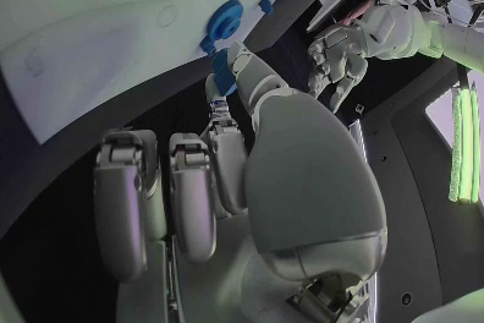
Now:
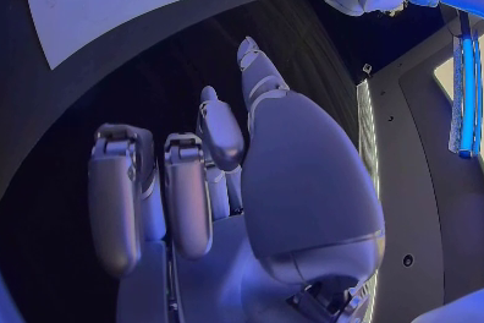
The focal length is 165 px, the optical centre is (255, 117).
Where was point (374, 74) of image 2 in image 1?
[366, 113]
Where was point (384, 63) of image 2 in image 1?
[376, 102]
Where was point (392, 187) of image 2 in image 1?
[388, 227]
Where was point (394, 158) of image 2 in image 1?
[388, 198]
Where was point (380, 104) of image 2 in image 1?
[373, 144]
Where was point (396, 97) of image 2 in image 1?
[389, 136]
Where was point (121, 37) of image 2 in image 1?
[128, 100]
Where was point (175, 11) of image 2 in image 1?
[189, 69]
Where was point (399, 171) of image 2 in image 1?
[394, 211]
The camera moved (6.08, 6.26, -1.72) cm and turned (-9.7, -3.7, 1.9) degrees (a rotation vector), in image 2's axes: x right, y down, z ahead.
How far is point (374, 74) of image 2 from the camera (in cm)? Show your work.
Match in image 1: (366, 113)
Lens distortion: too large to triangulate
Estimated depth ≈ 225.6 cm
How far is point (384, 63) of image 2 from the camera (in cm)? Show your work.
Match in image 1: (376, 102)
Lens distortion: too large to triangulate
Estimated depth ≈ 215.4 cm
